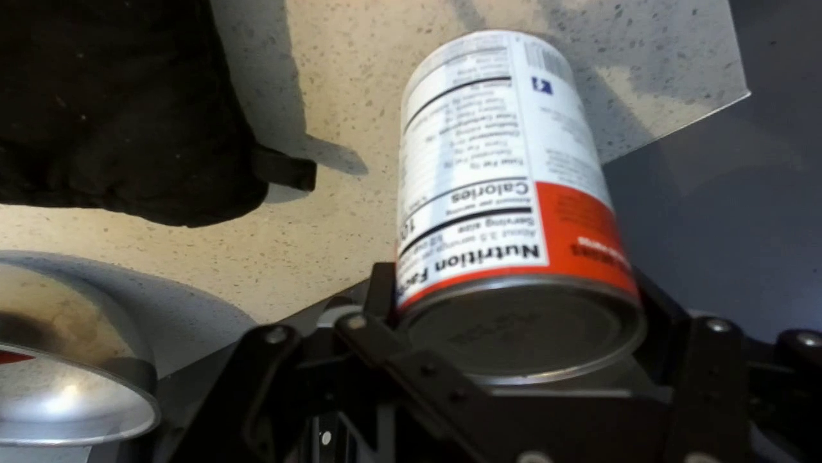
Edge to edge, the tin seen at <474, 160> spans 0.067 m.
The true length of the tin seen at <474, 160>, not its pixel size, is 0.128 m.
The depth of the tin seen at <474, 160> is 0.139 m.
